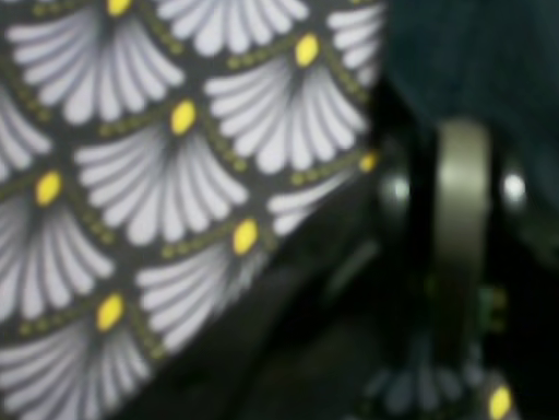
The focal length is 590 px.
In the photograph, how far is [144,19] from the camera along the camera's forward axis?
0.419 ft

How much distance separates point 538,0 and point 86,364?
0.113m

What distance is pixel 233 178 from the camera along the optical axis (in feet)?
0.400

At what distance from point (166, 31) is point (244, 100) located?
2.1cm

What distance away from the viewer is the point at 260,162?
4.78 inches

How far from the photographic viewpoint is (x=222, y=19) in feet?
0.411

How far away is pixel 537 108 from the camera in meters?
0.111

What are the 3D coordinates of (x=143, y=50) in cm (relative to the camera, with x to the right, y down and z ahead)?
(-2.6, -3.2, 12.7)

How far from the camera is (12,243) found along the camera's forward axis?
0.128 m

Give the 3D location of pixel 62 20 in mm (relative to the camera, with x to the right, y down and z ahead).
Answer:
(-41, -37, 130)

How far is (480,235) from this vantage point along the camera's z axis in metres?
0.089

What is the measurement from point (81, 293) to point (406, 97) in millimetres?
72

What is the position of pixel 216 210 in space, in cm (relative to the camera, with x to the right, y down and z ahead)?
(-1.1, 0.0, 12.2)

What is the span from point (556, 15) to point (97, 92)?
9.3 cm

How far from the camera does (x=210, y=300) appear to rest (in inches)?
4.75

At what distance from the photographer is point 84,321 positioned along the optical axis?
0.124 meters
